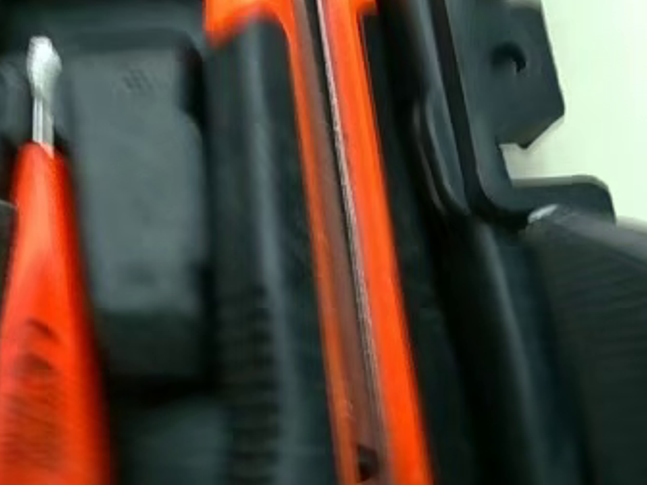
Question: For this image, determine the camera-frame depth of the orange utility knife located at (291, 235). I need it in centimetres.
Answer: 10.3 centimetres from the camera.

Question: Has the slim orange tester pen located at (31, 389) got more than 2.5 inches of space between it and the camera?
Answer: Yes.

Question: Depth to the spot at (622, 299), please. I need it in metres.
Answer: It's about 0.086 metres away.

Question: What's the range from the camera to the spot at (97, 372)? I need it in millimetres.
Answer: Looks like 110 millimetres.

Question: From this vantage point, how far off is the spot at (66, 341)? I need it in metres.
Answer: The depth is 0.106 metres.

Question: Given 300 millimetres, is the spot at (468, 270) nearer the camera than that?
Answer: Yes.

